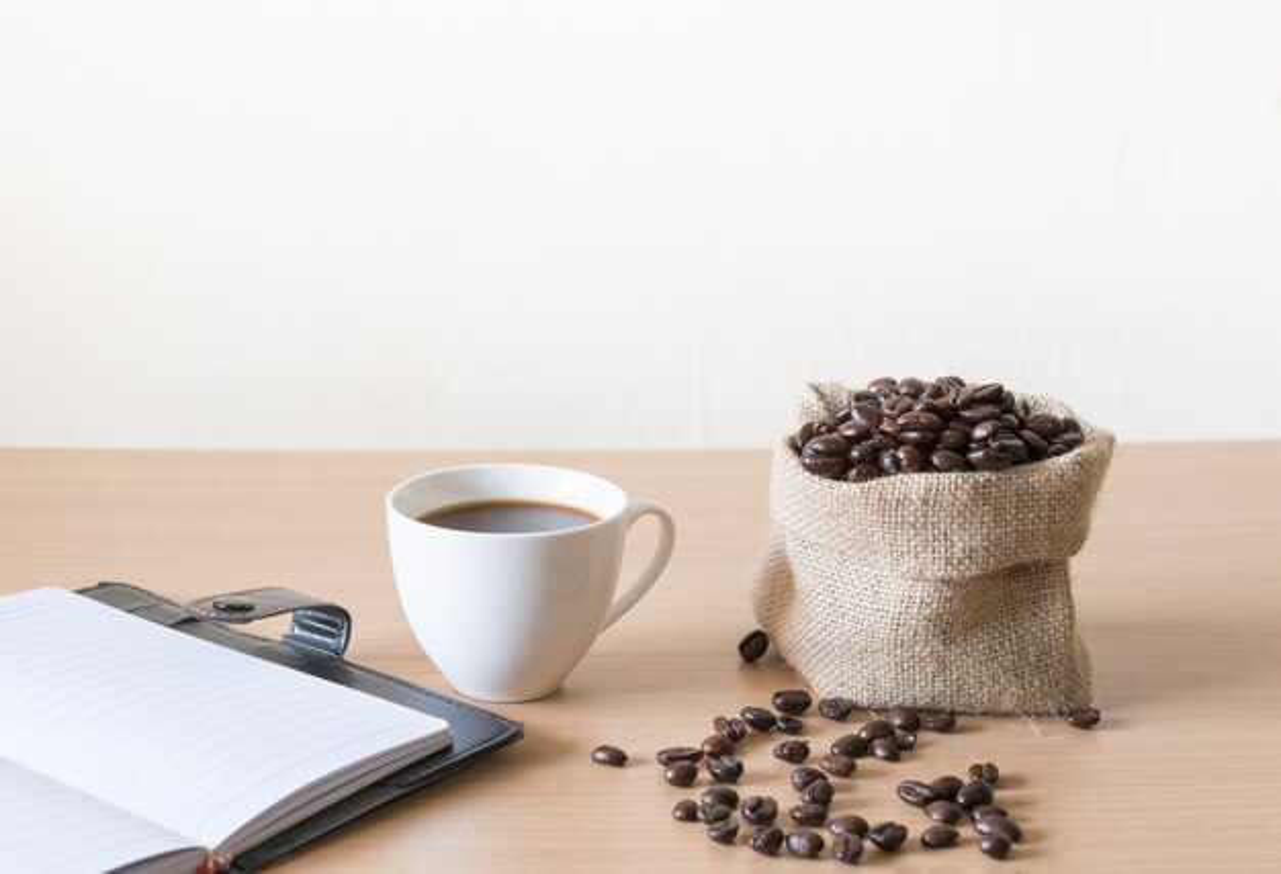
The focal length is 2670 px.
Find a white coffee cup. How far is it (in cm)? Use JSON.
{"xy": [514, 576], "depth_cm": 88.1}
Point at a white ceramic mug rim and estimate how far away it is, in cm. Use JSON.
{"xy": [512, 467], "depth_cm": 95.3}
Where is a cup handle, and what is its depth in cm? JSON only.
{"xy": [653, 561], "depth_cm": 94.5}
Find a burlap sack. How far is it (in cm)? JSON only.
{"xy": [932, 580], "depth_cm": 88.6}
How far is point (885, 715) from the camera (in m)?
0.897
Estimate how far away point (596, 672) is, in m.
0.936
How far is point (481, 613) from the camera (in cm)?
88.6
